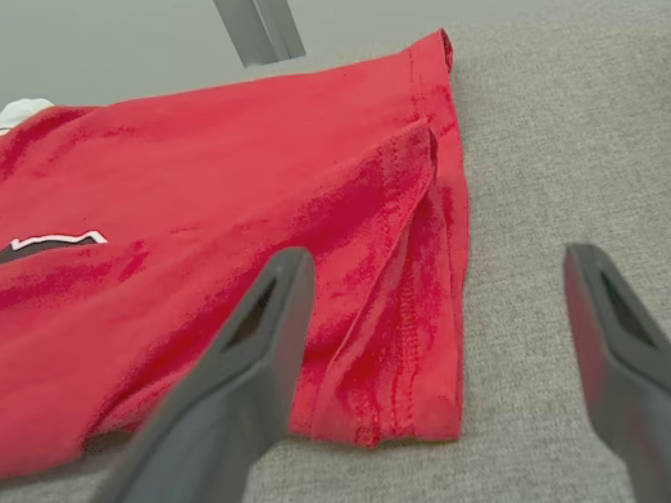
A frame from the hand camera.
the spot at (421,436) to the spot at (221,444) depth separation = 3.5 in.
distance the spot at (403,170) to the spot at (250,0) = 20.8 in.
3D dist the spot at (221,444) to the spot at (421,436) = 3.9 in.
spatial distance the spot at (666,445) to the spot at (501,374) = 4.3 in.
